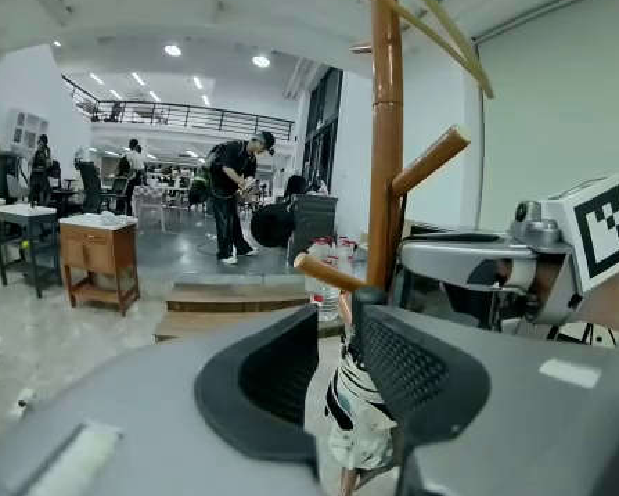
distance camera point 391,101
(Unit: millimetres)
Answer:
156
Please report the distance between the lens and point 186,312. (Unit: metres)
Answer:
1.653
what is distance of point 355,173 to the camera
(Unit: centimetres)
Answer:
251.3
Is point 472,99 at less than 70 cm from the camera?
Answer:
No
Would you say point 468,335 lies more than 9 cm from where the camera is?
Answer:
No
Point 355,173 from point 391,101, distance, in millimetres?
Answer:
2543
